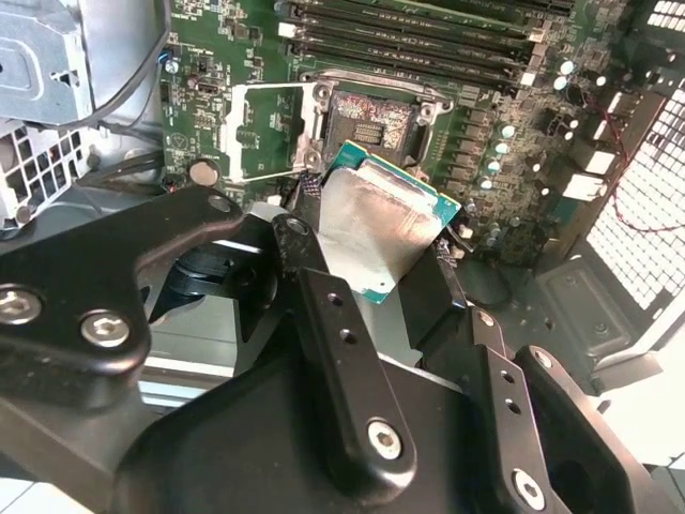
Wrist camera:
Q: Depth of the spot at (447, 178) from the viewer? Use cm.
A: About 31.2 centimeters from the camera.
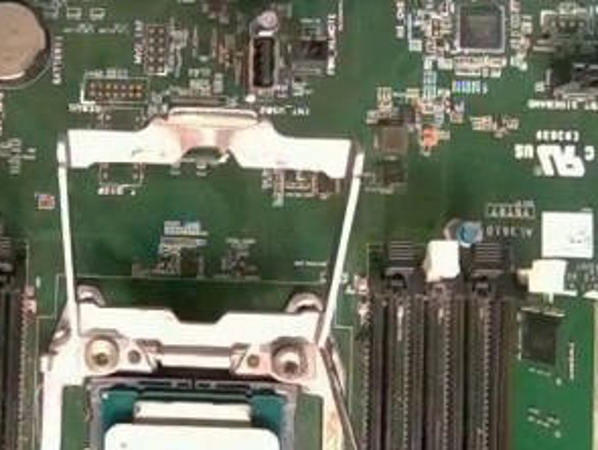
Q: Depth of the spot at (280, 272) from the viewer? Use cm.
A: About 20.8 centimeters from the camera.
